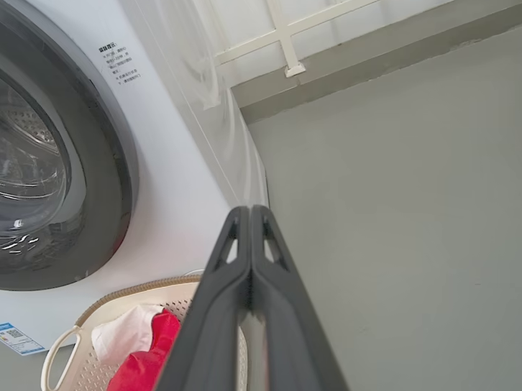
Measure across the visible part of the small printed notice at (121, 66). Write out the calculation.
Real size ≈ 4.7 cm
Edge pixels: (109, 43), (129, 82)
Size in pixels = √((129 - 109)² + (82 - 43)²) = 44 px
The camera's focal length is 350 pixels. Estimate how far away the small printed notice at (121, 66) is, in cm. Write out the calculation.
Depth = focal length × real size / size in pixels = 350 × 4.7 / 44 = 37.4 cm
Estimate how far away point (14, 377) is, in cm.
73.2
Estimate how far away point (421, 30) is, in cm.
113.5
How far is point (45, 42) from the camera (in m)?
0.355
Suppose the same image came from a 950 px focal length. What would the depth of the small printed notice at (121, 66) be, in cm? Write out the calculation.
Depth = focal length × real size / size in pixels = 950 × 4.7 / 44 = 101.5 cm
